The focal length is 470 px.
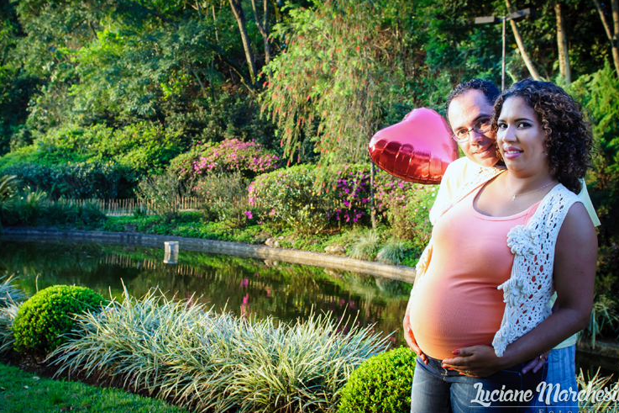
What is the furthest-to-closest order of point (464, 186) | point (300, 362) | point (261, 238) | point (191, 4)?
1. point (191, 4)
2. point (261, 238)
3. point (300, 362)
4. point (464, 186)

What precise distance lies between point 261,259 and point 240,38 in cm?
1186

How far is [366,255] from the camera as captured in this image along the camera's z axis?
963 cm

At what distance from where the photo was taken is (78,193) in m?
15.8

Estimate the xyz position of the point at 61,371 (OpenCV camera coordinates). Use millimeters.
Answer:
(-1962, 1304, 3718)

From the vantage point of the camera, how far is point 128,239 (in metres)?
12.5

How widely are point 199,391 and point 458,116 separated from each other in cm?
259

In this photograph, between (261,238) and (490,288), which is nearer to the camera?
(490,288)

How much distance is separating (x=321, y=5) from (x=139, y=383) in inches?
358

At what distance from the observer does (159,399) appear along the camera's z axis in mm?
3302

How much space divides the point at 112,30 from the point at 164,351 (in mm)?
17268

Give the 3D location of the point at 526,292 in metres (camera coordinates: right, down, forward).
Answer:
(0.59, 0.23, 1.28)

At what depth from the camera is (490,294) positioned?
1352 mm

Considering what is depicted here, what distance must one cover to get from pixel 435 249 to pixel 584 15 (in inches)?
520

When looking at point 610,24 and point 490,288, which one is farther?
point 610,24

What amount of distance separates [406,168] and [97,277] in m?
6.89

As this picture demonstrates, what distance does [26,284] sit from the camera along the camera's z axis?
7.10m

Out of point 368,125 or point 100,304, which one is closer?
point 100,304

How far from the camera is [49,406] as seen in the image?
10.3 feet

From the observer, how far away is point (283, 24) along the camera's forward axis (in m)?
13.2

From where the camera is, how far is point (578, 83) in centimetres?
653

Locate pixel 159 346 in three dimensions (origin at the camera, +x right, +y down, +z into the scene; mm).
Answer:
(-1158, 1080, 3641)

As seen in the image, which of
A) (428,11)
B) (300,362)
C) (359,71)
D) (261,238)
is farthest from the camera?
(428,11)
